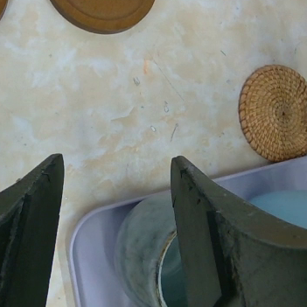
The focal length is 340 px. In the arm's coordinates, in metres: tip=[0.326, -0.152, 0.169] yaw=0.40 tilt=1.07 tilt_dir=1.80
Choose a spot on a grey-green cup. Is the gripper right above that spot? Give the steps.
Grey-green cup: at (146, 260)
Where the gripper would land: (66, 172)
Gap right in the picture ≈ 0.044 m
Gap up in the picture ≈ -0.059 m
Picture right, in the arm's axes = (cos(yaw), sin(yaw)) = (cos(0.40), sin(0.40)) = (0.921, 0.389)
Picture up, in the arm's axes = (-sin(yaw), cos(yaw)) = (-0.389, 0.921)
Move = gap right · picture right + gap up · picture up = 0.044 · (0.921, 0.389) + (-0.059) · (-0.389, 0.921) = (0.063, -0.037) m
Target = tip + move = (0.326, -0.152) + (0.063, -0.037) = (0.389, -0.189) m
Length of the move = √(0.063² + (-0.037)²) = 0.073 m
Lined up (within 0.02 m)? 0.073 ≥ 0.02, so no
